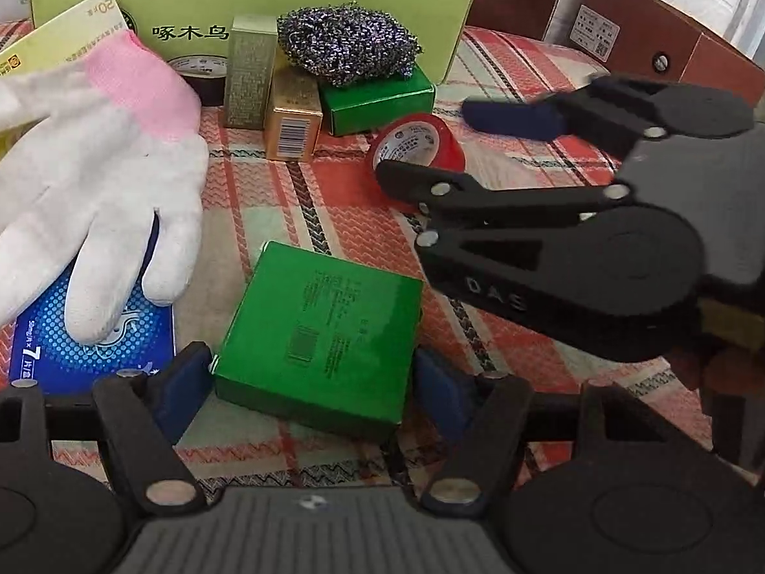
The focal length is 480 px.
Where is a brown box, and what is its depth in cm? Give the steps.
Location: (294, 105)
Endpoints: (268, 111), (321, 119)
Size in the image = √((321 − 268)² + (119 − 111)²) = 54 px
Actual size ≈ 2.6 cm
Depth = focal length × actual size ÷ size in the image = 480 × 2.6 ÷ 54 = 23.1 cm
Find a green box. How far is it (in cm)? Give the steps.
Location: (320, 339)
Endpoints: (234, 319), (410, 365)
Size in the image = √((410 − 234)² + (365 − 319)²) = 182 px
Actual size ≈ 5.7 cm
Depth = focal length × actual size ÷ size in the image = 480 × 5.7 ÷ 182 = 15.0 cm
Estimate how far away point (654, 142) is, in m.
0.13
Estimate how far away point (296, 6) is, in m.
0.26
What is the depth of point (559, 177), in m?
0.29
